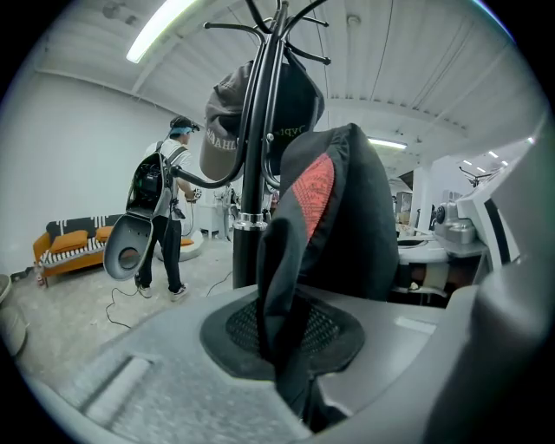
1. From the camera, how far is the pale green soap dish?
There isn't a pale green soap dish in this view.
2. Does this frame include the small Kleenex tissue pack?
No
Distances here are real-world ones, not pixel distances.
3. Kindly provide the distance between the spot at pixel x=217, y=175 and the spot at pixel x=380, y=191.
~11 inches
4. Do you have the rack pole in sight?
Yes
